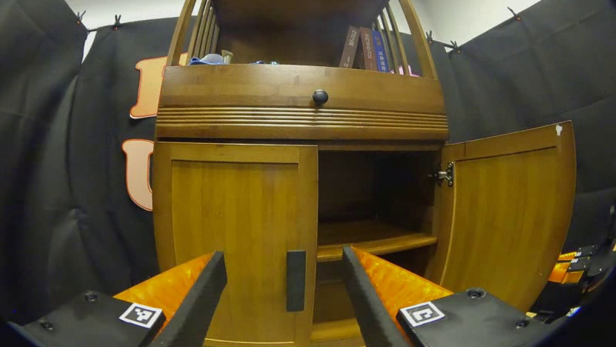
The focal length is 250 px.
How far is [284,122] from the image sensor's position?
1.234 feet

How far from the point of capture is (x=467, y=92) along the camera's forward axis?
894 millimetres

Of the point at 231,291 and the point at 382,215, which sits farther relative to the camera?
the point at 382,215

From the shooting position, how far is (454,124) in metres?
0.889

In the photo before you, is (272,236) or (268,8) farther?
(268,8)

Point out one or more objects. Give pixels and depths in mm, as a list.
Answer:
- cabinet (301, 114): 381 mm

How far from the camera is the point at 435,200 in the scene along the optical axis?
0.467 m

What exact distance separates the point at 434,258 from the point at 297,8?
885 millimetres

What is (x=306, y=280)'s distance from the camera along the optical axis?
1.298ft

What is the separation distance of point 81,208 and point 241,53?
3.026 feet

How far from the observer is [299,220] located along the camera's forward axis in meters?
0.388

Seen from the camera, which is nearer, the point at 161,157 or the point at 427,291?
the point at 427,291

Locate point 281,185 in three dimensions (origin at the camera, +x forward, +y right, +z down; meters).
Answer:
(0.384, -0.040, 0.021)

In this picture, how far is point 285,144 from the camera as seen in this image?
0.385 meters

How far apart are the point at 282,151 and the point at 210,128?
0.123 m

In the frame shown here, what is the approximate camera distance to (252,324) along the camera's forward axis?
39.2 centimetres

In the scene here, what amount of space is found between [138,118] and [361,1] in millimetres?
922

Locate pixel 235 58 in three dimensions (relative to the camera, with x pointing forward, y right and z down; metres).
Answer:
(0.724, -0.242, -0.443)
